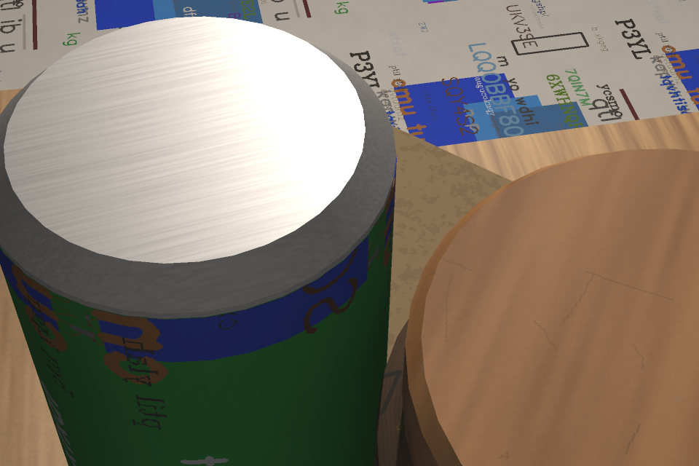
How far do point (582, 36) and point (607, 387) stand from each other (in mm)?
1574

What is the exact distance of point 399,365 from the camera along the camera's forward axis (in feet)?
0.558

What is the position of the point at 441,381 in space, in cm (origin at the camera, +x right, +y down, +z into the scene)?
(1.2, 1.9, 14.7)

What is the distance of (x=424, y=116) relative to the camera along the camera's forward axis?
154.7cm

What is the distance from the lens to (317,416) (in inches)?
6.15

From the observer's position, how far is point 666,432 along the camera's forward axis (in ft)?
0.465

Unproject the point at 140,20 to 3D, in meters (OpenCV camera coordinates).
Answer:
(-0.303, -0.308, 1.681)

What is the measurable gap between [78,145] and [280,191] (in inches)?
1.04

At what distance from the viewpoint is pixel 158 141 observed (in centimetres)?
14.4

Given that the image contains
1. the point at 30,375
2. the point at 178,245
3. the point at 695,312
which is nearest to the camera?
the point at 178,245

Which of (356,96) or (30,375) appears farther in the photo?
(30,375)

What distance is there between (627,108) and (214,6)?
613 millimetres

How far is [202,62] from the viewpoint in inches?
6.06

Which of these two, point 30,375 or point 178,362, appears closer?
point 178,362

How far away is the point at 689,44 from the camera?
165.0 centimetres

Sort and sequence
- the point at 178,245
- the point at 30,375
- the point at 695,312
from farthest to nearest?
the point at 30,375, the point at 695,312, the point at 178,245

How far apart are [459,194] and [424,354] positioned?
13.5 cm

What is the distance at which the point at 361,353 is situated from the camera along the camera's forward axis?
0.514 feet

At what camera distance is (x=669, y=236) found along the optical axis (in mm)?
163

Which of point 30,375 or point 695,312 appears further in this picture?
point 30,375

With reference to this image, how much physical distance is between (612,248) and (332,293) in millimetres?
45

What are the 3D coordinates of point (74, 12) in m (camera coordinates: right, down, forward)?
(-0.402, -0.322, 1.693)
